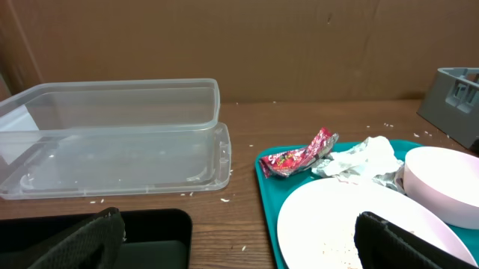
In a list sorted by increasing x-coordinate, would an object exactly at the image centre come after or before the white bowl @ (441,169)?
(a) after
(b) before
b
Which direction, left or right, do you sweep the red snack wrapper to get it farther from the gripper, as the camera sees it?
(a) right
(b) left
a
Which direction, left or right, would the red snack wrapper travel in this view if relocated farther from the gripper on the same side?
(a) right
(b) left
a
